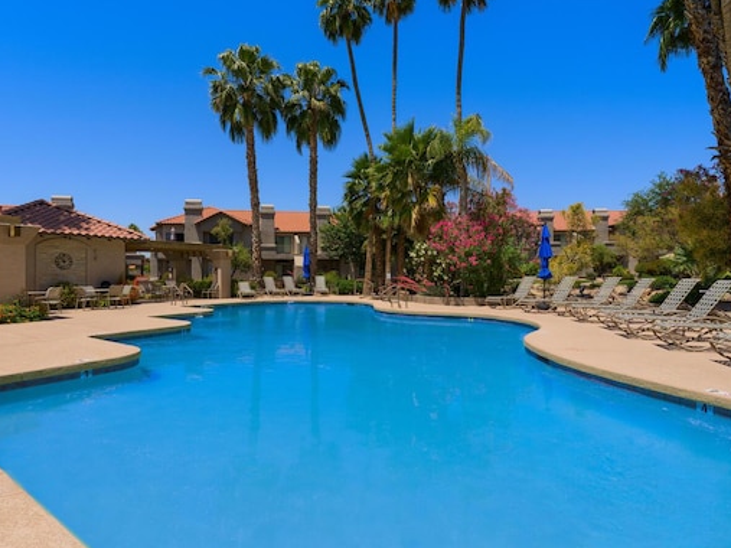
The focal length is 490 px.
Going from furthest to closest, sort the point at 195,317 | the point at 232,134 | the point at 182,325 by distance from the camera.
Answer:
the point at 232,134, the point at 195,317, the point at 182,325

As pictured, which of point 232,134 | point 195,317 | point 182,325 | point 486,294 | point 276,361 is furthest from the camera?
point 232,134

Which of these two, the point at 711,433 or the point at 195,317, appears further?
the point at 195,317

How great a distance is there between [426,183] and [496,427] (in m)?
17.7

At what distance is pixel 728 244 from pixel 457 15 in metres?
17.2

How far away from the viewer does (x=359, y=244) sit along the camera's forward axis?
115 feet

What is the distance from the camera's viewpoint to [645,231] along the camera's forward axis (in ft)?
105

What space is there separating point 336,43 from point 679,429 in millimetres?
26921

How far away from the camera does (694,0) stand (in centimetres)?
1328

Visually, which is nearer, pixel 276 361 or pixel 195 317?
pixel 276 361

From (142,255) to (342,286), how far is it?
34938 mm

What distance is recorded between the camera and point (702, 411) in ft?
20.7

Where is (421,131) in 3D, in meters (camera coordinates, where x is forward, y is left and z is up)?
(23.06, -2.58, 6.63)

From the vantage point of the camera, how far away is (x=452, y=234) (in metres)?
20.8

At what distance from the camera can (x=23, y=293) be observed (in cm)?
1467

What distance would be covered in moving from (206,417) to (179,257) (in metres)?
24.9

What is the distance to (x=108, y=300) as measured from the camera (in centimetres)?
1960

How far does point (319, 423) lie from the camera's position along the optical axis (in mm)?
6451

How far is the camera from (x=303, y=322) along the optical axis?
57.7ft

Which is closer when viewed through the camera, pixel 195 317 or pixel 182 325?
pixel 182 325

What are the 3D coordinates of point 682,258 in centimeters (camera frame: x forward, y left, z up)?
(2450, -1518, 72)

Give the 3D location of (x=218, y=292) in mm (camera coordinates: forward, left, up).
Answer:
(24952, 7676, -933)

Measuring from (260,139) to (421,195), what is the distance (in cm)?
1003
